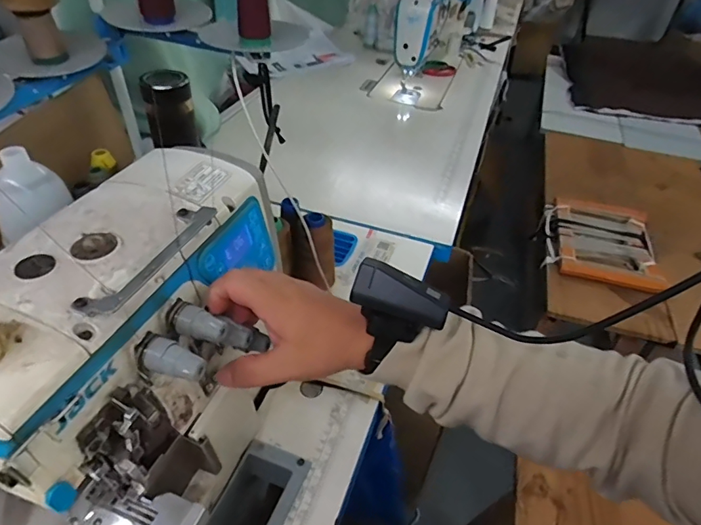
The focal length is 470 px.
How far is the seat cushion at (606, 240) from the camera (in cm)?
128.4
